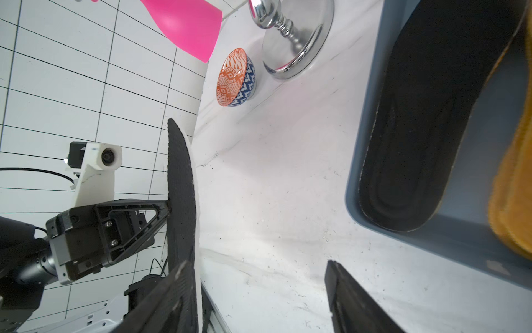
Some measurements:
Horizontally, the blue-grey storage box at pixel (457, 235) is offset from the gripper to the right.
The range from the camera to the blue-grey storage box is 166 mm.
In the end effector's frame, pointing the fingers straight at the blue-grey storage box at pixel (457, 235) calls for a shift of 176 mm to the right and 37 mm down.
